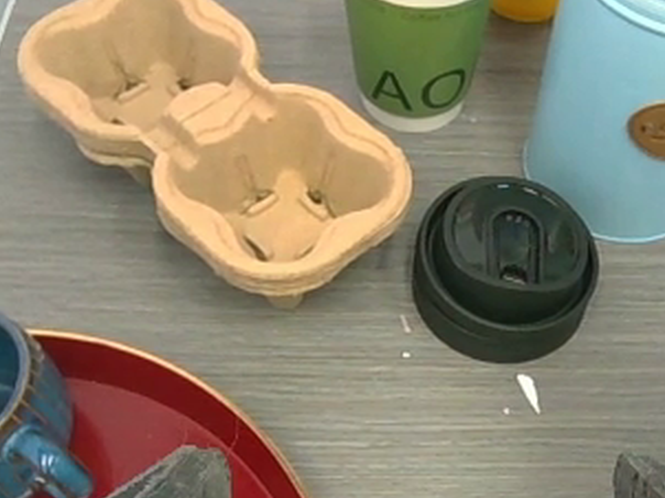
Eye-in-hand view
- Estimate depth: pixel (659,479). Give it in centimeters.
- 11.7 cm
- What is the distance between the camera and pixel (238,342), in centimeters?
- 42.5 cm
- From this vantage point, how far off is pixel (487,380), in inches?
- 16.0 in
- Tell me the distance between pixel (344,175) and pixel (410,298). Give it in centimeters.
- 6.9 cm
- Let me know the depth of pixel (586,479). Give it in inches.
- 14.7 in
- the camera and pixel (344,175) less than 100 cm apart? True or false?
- True
